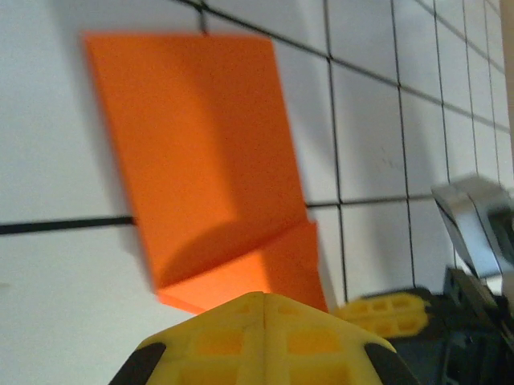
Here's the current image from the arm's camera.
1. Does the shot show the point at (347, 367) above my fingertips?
no
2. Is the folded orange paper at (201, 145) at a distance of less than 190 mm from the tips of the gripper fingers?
yes
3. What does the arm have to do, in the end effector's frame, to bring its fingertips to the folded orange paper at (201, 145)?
left 27 mm; up 27 mm; forward 72 mm
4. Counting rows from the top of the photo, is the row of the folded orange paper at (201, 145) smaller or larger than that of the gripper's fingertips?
smaller
